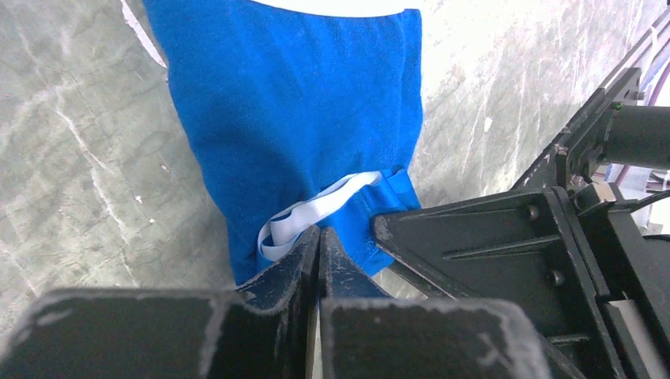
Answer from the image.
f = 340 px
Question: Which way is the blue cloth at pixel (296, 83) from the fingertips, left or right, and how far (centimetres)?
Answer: 0.9 to the left

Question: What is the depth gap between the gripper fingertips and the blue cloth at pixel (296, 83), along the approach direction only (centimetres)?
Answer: 3.5

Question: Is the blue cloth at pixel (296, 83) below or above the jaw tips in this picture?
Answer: above

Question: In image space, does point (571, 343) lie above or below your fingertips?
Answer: below

